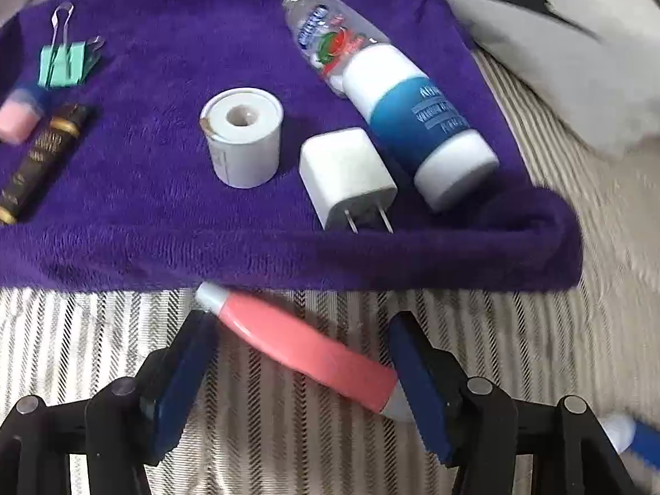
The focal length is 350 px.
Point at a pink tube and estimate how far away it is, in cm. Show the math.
Pixel: (270, 329)
Endpoints: (283, 364), (305, 322)
Span in pixels = sqrt((305 - 283)^2 + (364 - 322)^2) = 47 px
Physical span ≈ 1.5 cm
Depth = focal length * physical span / span in pixels = 350 * 1.5 / 47 = 11.2 cm
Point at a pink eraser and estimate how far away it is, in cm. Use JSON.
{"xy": [14, 121], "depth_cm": 13.7}
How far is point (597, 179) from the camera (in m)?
0.170
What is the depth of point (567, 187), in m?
0.164
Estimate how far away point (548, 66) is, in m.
0.166
